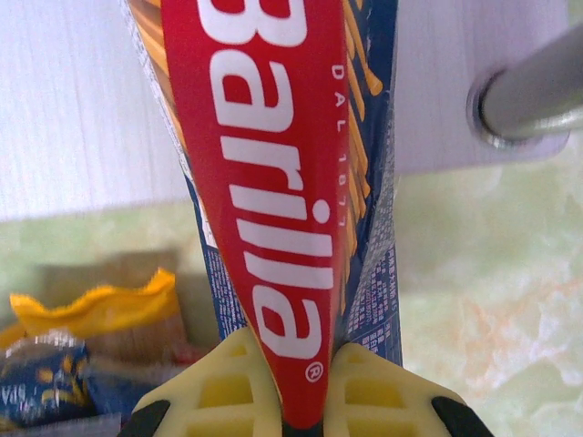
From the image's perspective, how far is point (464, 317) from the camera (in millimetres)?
198

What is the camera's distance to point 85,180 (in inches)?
5.38

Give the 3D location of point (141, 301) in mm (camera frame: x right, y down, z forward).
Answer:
(-81, 44, 187)

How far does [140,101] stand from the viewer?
0.133 m

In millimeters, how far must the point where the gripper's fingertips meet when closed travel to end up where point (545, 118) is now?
99

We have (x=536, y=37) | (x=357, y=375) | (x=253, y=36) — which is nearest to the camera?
(x=253, y=36)

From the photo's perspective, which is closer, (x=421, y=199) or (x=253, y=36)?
(x=253, y=36)

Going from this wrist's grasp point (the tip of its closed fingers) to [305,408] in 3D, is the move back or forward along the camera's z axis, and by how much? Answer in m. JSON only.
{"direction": "back", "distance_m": 0.034}

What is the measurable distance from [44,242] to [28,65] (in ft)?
0.368

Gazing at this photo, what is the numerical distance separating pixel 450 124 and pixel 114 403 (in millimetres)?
180

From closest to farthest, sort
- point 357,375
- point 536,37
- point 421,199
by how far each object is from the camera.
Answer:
point 357,375 → point 536,37 → point 421,199

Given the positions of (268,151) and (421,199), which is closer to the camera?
(268,151)

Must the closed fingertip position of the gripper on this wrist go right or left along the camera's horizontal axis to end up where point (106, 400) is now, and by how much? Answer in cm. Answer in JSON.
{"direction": "left", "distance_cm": 8.5}

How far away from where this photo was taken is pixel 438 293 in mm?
197

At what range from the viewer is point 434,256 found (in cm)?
19.6

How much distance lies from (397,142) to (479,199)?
0.091 metres

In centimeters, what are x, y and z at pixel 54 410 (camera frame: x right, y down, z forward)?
(-11.0, 8.8, 16.1)

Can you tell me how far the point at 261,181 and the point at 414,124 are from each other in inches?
3.92

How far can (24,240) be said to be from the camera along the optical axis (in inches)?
8.13

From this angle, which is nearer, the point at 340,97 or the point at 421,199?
the point at 340,97

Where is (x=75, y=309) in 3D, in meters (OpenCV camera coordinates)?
(-0.115, 0.048, 0.184)

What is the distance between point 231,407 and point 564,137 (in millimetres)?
142

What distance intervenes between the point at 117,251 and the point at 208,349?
7.7 centimetres

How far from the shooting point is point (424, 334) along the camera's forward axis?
20.0cm

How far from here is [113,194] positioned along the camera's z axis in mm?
137

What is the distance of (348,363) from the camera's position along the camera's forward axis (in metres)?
0.074

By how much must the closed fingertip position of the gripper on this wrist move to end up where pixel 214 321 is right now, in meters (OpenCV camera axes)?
(-0.048, 0.023, 0.112)
